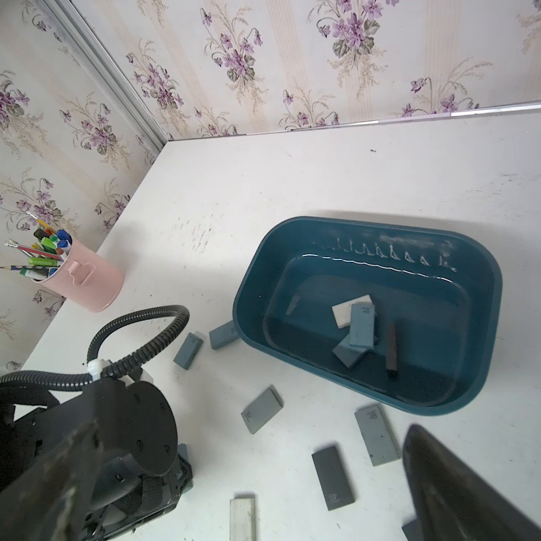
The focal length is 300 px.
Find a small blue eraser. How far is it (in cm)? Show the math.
Position in the image: (193, 342)
Endpoints: (180, 365), (196, 336)
Apparent size = sqrt((196 - 180)^2 + (365 - 336)^2) = 33 px
Real size ≈ 4.4 cm
Depth = focal length * real size / apparent size = 300 * 4.4 / 33 = 40.0 cm
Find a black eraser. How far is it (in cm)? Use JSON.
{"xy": [328, 463], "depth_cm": 29.5}
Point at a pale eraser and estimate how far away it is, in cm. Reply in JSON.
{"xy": [343, 309], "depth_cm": 35.9}
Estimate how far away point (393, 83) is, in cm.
47.7
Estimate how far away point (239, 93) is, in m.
0.61
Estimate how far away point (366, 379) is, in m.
0.32
